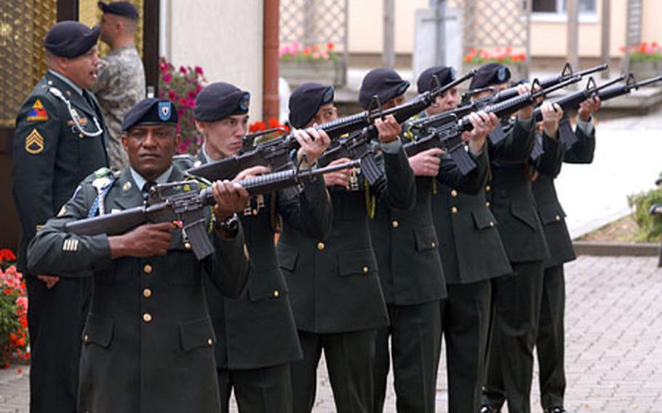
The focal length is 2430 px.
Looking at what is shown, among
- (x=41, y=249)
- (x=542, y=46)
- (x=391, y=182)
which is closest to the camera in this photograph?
(x=41, y=249)

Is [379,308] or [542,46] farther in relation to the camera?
[542,46]

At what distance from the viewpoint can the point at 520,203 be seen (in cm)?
1354

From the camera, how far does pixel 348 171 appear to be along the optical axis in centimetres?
1083

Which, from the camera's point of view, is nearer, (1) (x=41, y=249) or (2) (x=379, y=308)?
(1) (x=41, y=249)

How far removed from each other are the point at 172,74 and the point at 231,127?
29.7ft

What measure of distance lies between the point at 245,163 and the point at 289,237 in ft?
4.48

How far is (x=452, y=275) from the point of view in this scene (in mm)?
12277

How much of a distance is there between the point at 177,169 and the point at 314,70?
3311 cm

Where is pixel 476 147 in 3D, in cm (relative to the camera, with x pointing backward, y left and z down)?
(-1179, -70, -28)

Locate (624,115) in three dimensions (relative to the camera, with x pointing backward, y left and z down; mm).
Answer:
(-40468, -4890, -1509)

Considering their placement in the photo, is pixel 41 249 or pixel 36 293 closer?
pixel 41 249

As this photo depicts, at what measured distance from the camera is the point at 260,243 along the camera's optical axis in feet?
32.3

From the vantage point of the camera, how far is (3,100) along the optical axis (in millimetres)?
16832

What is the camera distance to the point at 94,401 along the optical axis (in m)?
8.74

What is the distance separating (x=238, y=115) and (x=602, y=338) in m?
8.06

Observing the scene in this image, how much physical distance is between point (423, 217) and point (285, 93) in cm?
1533

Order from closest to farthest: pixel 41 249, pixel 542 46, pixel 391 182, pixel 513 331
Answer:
pixel 41 249 → pixel 391 182 → pixel 513 331 → pixel 542 46

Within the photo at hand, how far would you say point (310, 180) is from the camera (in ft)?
30.7

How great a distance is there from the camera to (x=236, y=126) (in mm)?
9888

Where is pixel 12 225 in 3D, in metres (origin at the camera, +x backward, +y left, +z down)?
(-17.34, 2.27, 0.14)

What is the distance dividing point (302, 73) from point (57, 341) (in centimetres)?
3073

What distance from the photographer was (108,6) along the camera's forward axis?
15070 mm
